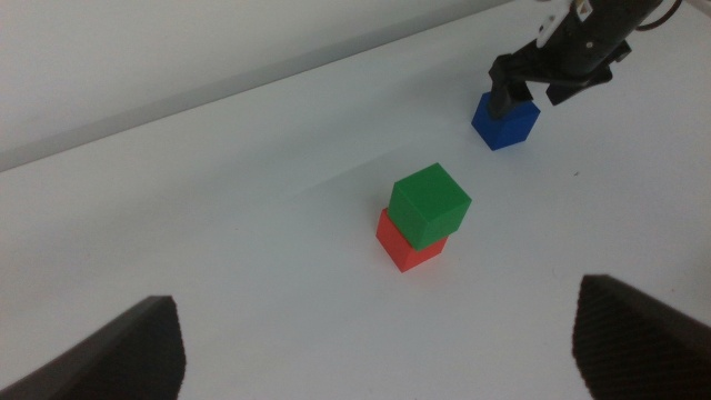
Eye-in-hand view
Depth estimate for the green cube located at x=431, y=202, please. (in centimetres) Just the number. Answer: 43.0
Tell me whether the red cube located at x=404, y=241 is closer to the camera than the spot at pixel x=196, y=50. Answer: yes
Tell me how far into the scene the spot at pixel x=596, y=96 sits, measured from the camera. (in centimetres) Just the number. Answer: 67.8
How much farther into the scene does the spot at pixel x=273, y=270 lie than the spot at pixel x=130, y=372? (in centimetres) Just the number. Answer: 38.8
